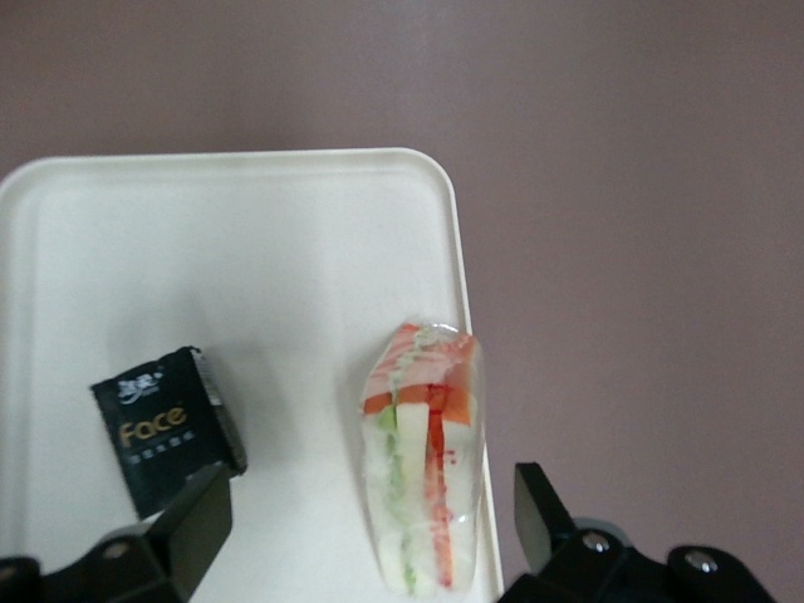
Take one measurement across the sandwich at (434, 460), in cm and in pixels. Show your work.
True span ≈ 5.4 cm
Edges: (363, 460), (479, 460)
Span in the image = 479 − 363 = 116 px
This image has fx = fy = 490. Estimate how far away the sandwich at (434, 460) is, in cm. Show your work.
Distance from the camera = focal length × true span ÷ span in the image = 490 × 5.4 ÷ 116 = 22.8 cm
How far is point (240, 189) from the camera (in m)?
0.303
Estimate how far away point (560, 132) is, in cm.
34.5
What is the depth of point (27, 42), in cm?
30.2
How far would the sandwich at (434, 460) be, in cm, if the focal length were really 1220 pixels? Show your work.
Distance from the camera = focal length × true span ÷ span in the image = 1220 × 5.4 ÷ 116 = 56.8 cm
